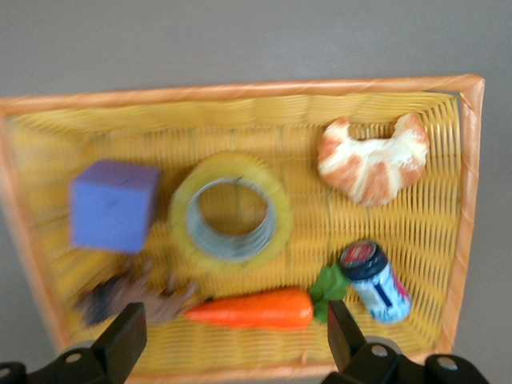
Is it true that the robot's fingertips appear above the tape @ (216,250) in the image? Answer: no
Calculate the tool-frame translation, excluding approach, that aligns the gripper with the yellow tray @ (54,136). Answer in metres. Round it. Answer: left: 0.17 m, up: 0.10 m
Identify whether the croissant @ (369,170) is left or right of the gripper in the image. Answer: right
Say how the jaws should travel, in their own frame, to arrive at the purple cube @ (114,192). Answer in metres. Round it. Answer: left: 0.11 m, up: 0.05 m, forward: 0.10 m
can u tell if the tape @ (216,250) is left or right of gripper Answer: left
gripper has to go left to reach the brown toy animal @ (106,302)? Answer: yes
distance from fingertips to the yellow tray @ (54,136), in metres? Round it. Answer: ~0.23 m
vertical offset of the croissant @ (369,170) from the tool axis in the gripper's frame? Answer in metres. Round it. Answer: up: 0.07 m
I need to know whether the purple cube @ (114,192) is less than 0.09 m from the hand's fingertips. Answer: no
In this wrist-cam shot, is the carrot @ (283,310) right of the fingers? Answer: yes
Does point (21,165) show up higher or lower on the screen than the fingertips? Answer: higher
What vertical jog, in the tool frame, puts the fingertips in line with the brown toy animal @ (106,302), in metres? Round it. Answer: down: 0.06 m
